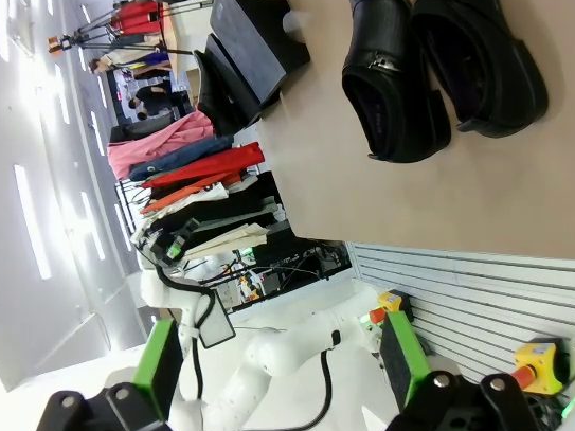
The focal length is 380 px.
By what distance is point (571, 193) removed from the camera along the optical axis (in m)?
0.299

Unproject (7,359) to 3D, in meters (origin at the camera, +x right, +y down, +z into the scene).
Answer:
(-1.907, 0.996, 2.013)

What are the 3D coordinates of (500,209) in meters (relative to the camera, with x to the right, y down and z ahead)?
(0.248, -0.007, 0.402)

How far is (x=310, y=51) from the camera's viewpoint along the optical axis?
0.702 m

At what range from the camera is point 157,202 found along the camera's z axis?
214.7 centimetres

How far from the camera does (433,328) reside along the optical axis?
873mm

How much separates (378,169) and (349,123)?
4.08 inches

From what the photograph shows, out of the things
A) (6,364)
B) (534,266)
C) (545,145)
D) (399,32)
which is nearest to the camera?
(545,145)

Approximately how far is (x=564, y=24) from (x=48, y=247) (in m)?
4.238

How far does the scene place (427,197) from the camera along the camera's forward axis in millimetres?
532

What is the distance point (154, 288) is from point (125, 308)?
5.423 metres

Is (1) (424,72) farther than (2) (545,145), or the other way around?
(1) (424,72)

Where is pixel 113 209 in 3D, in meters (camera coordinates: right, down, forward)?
(-3.205, -0.116, 6.629)

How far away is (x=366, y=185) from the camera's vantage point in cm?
69.1

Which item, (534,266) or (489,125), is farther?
(534,266)

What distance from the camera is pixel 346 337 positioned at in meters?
1.051

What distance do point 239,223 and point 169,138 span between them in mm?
658

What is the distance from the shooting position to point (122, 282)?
6149 millimetres

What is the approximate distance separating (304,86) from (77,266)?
437.9 cm

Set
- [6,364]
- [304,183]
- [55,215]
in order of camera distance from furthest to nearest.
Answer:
1. [55,215]
2. [6,364]
3. [304,183]

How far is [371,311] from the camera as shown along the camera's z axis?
3.160ft

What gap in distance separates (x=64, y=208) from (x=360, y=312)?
4440 mm
